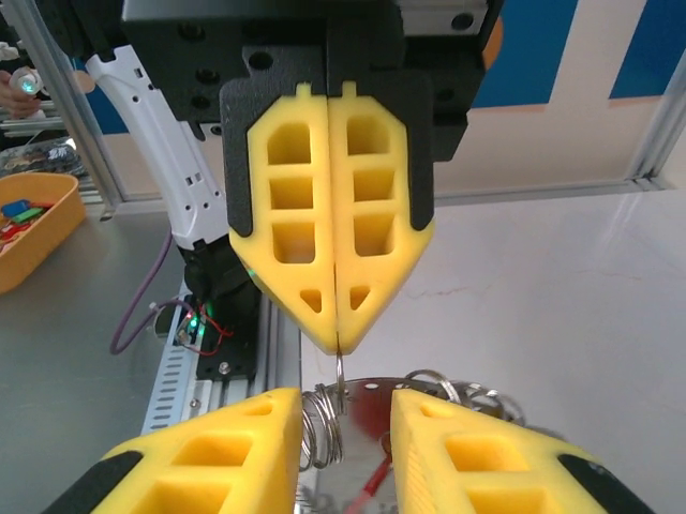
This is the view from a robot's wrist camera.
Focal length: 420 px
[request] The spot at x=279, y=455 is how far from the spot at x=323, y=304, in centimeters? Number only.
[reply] 4.2
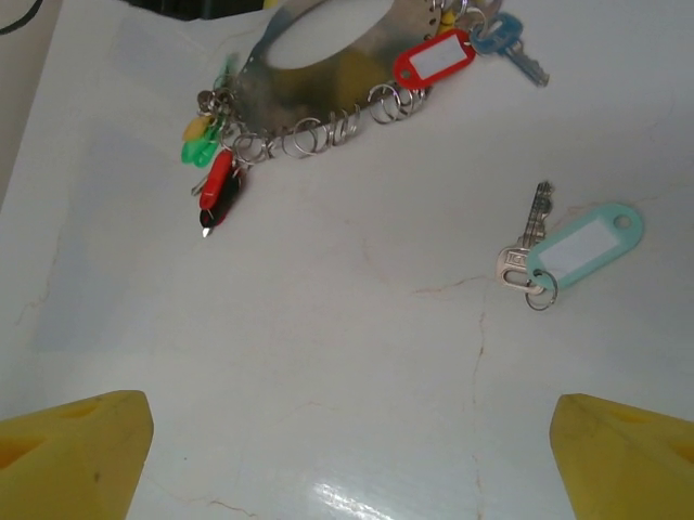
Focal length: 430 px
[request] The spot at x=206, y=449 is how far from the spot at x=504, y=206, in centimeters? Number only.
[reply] 24.0
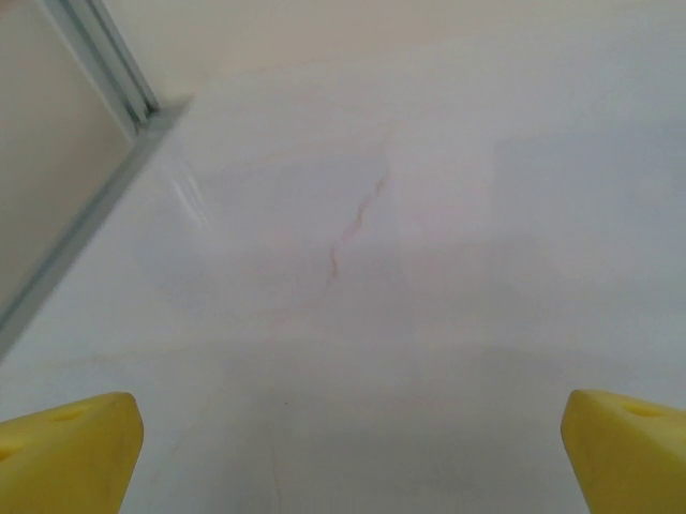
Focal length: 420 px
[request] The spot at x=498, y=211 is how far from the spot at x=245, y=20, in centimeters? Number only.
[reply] 33.6
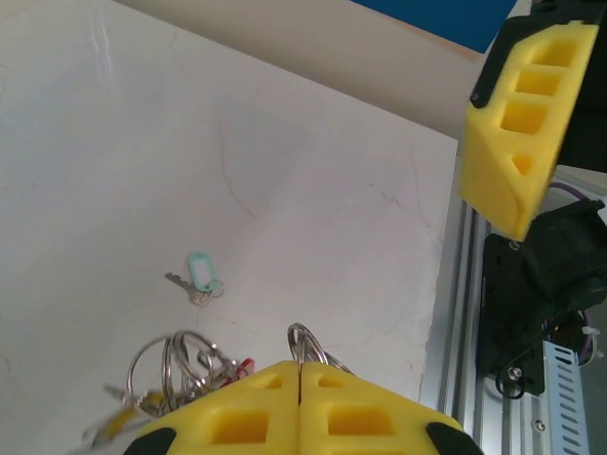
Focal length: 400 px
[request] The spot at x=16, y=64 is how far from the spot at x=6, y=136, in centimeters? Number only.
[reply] 14.4
